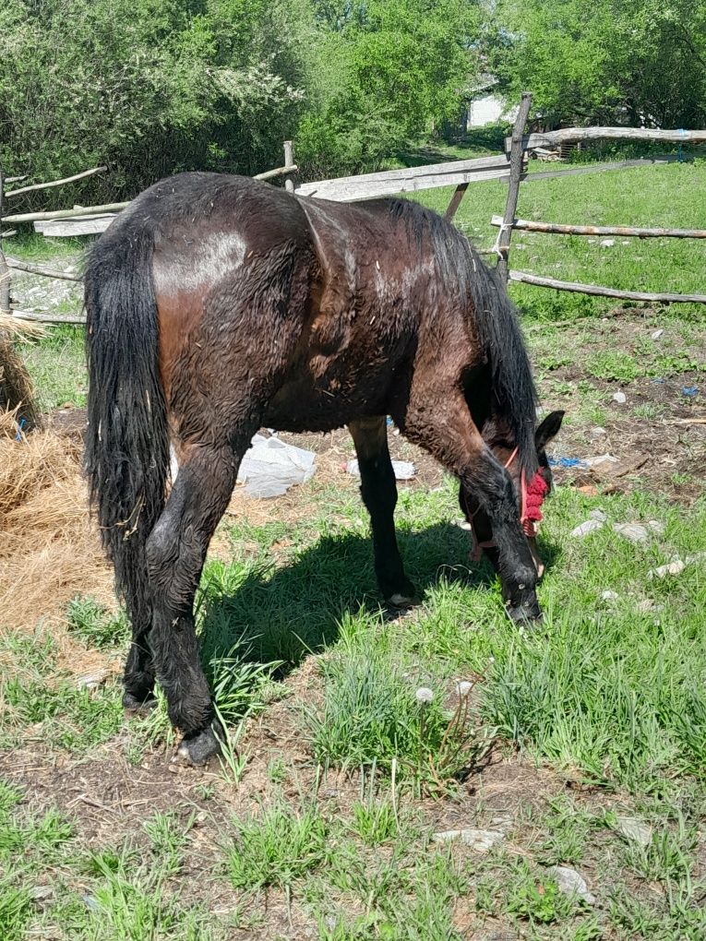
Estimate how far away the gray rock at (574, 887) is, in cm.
239.8
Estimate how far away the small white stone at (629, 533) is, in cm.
460.4
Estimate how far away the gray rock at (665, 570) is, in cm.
410.5
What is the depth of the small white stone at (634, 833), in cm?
259.0
